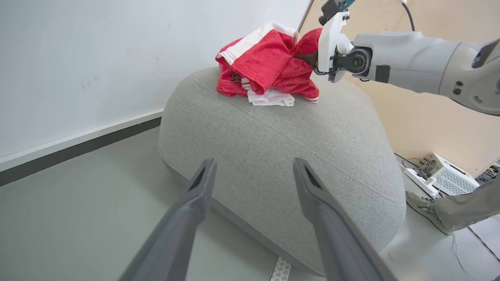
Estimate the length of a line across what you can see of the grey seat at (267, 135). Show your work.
Real size: about 50.7 cm
Edges: (187, 77), (398, 230)
Size in pixels = sqrt((398 - 187)^2 + (230 - 77)^2) = 261 px
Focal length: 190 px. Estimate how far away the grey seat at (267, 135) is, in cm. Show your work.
Distance = focal length * real size / size in pixels = 190 * 50.7 / 261 = 36.9 cm
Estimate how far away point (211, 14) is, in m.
0.651
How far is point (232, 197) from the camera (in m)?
0.405
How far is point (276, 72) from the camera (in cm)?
35.6
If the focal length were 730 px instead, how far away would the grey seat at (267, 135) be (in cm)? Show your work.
Distance = focal length * real size / size in pixels = 730 * 50.7 / 261 = 141.8 cm
